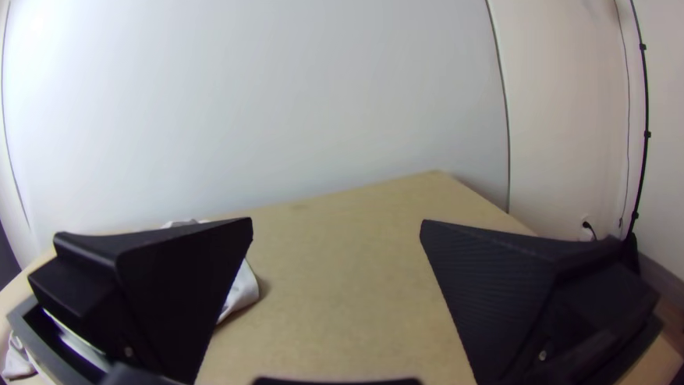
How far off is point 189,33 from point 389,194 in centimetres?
55.4

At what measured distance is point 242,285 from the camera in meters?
0.30

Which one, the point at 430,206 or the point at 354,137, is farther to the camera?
the point at 354,137

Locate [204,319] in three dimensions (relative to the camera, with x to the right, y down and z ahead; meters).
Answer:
(-0.042, 0.041, 0.070)

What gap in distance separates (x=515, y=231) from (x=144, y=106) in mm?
745

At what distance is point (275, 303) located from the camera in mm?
281

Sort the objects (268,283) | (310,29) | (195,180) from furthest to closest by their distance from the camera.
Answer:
(195,180) > (310,29) > (268,283)

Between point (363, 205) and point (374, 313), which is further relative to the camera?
point (363, 205)

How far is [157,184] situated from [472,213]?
0.67 metres

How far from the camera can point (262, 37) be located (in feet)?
1.54

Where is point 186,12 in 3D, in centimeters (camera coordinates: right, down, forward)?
(-34.9, -38.7, 42.1)

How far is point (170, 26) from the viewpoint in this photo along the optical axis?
0.43 m

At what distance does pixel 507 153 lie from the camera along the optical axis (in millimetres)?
637

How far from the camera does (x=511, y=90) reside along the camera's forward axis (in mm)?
564

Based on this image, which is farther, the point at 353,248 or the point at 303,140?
the point at 303,140

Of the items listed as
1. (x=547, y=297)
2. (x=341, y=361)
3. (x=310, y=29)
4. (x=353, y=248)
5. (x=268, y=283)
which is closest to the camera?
(x=547, y=297)

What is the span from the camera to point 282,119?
21.23 inches

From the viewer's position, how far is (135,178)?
0.54m

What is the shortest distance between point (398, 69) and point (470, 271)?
0.55m

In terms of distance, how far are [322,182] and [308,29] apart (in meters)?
0.34

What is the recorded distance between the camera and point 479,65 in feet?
1.77

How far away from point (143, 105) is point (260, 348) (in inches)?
22.93

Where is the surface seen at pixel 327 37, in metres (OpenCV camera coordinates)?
(-0.028, -0.319, 0.486)
